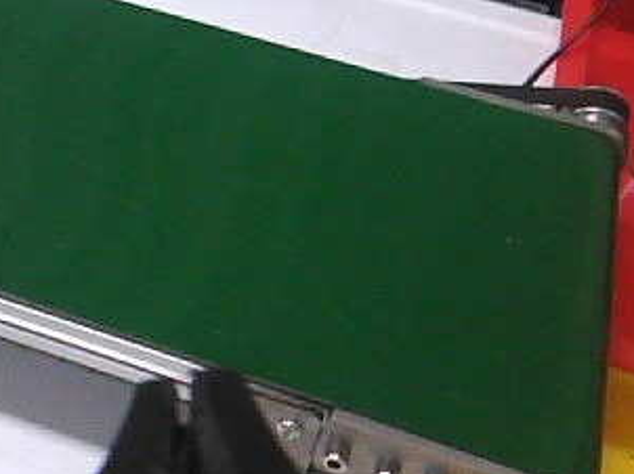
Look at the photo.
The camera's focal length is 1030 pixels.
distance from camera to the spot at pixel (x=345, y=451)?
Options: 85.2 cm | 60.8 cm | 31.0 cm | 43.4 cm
31.0 cm

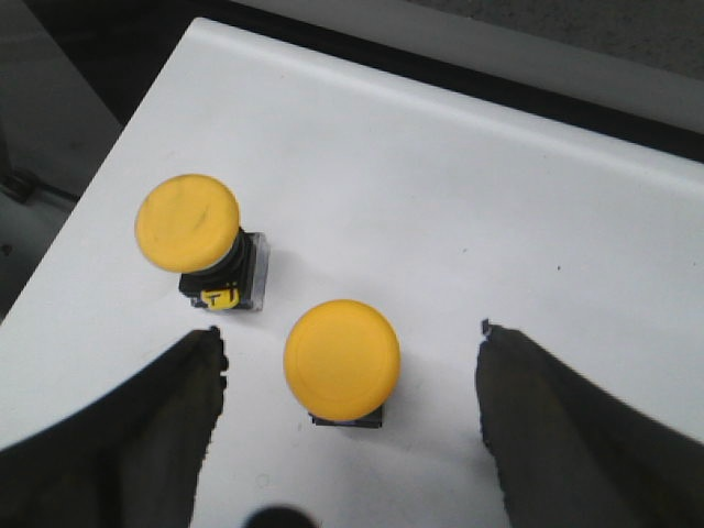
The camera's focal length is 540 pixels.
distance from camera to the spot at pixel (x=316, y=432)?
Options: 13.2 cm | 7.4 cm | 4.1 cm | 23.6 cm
23.6 cm

